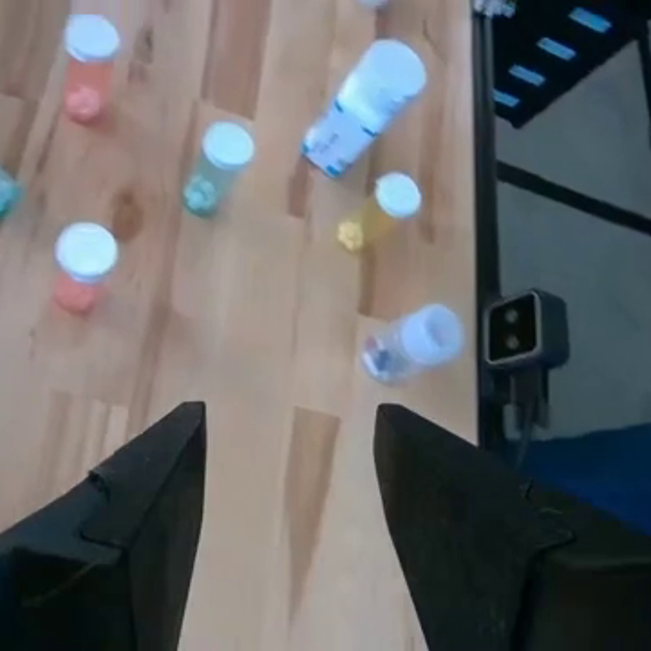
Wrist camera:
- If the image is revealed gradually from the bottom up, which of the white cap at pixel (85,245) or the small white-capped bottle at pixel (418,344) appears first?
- the small white-capped bottle
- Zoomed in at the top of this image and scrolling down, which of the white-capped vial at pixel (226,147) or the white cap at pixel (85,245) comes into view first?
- the white-capped vial
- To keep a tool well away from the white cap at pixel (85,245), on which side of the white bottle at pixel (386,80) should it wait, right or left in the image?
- right
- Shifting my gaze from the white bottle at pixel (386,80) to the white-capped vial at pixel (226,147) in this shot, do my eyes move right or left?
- left
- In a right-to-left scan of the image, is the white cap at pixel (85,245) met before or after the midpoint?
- after
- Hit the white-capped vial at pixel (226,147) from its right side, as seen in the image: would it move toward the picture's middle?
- no
